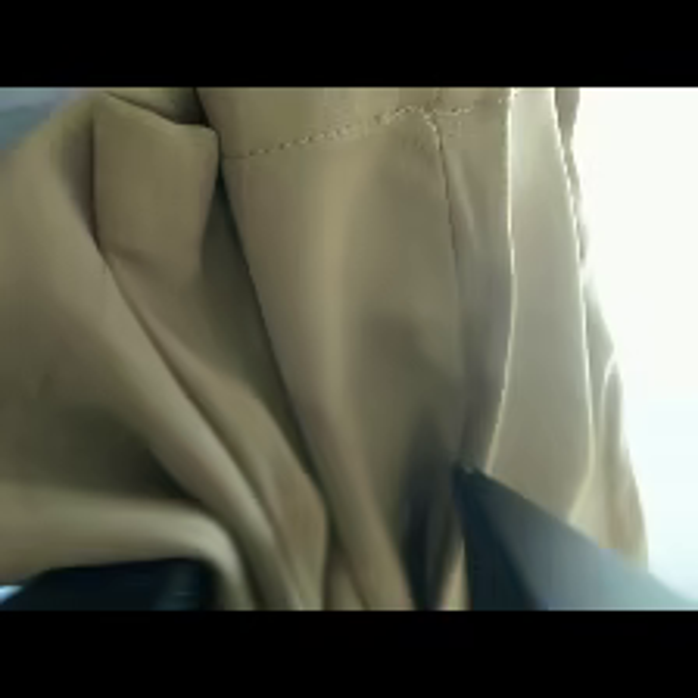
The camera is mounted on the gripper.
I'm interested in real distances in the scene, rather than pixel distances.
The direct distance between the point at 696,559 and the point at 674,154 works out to 0.185 m.
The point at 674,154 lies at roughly 0.283 m from the camera.
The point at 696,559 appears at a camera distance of 0.344 m.
